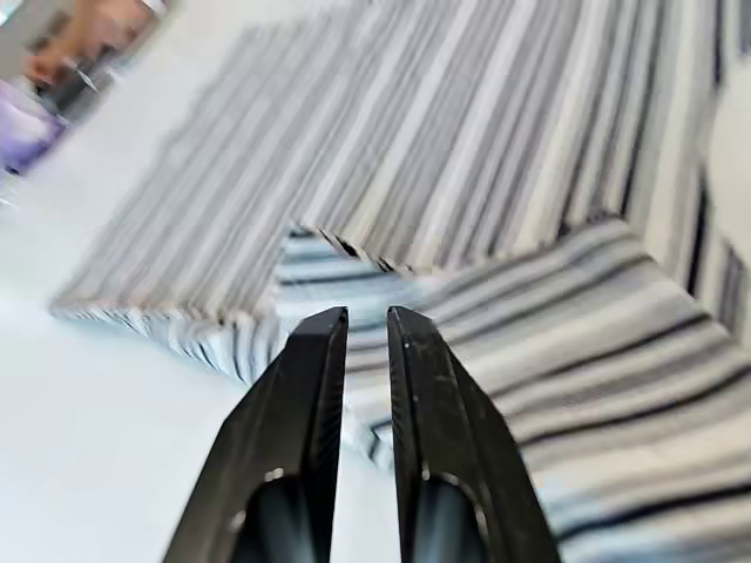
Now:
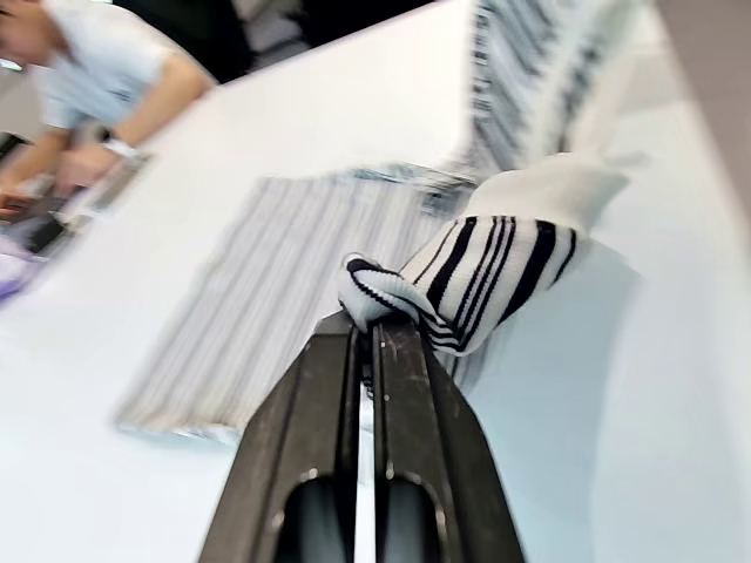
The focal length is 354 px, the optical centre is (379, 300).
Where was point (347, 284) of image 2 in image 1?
moved
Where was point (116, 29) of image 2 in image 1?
out of view
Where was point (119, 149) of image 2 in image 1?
[144, 2]
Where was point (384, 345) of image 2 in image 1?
on the gripper
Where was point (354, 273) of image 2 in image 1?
moved
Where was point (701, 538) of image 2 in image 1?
out of view
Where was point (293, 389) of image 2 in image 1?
on the gripper
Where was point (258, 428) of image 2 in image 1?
on the gripper
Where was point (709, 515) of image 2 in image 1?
out of view
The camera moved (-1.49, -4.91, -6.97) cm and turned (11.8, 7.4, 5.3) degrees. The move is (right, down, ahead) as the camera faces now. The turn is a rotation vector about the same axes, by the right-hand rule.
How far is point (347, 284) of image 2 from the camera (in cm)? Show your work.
In image 1: it moved, so can't triangulate
Depth ~ 8.8 cm
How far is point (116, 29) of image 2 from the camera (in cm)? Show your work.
In image 1: out of view, so can't triangulate
Depth ~ 77.9 cm
